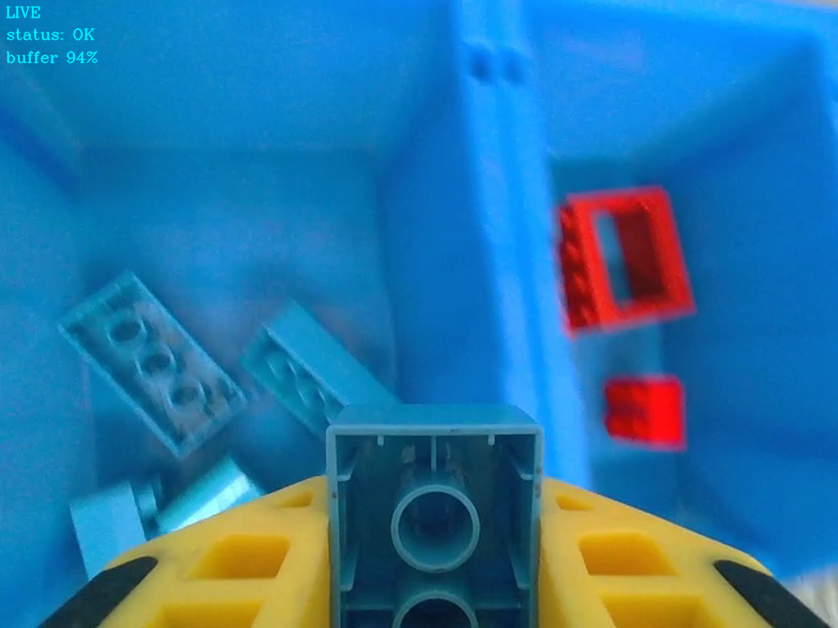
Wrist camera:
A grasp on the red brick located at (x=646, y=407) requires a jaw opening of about 4 cm.
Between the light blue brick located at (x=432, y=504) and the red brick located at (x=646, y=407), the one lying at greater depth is the red brick.
